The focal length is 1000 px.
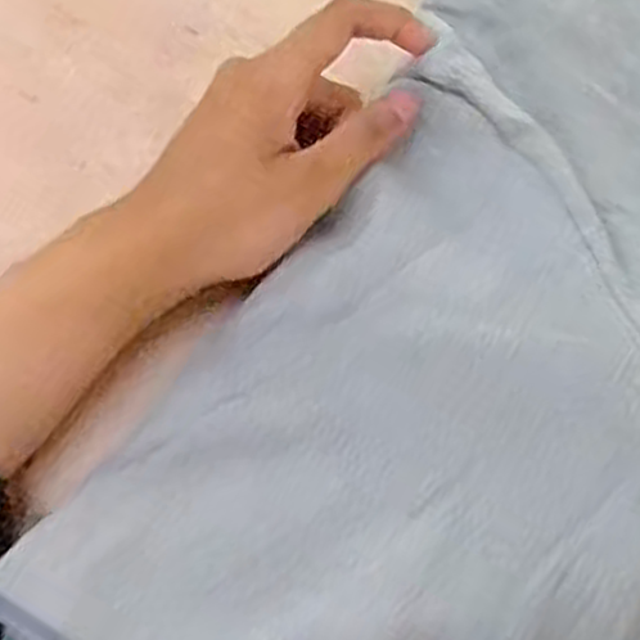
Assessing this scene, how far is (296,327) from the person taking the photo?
0.364m

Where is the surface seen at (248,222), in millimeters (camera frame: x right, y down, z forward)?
(-26, -36, 368)

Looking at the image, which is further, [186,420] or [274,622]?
[186,420]

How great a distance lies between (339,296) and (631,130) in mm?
126

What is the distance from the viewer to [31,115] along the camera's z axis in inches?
18.05

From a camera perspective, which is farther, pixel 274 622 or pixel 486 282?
pixel 486 282

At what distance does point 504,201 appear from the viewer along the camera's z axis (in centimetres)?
36.8

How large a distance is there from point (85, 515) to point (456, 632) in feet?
0.417

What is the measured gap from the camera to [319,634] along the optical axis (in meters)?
0.315

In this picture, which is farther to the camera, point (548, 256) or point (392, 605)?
point (548, 256)

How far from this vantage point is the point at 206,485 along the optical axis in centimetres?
34.3

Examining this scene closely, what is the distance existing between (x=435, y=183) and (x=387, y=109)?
3.4cm

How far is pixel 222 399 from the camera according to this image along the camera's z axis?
14.16 inches

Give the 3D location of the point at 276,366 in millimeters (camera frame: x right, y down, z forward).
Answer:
(-15, 16, 358)

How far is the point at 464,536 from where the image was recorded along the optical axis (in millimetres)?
328

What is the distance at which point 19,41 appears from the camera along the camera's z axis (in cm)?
47.9

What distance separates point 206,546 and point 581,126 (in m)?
0.205

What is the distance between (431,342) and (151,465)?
0.106 m

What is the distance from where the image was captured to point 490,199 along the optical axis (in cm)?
36.9

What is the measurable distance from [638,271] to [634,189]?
3.4 centimetres

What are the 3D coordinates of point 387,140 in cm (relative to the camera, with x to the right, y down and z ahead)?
(2.5, -6.8, 37.3)
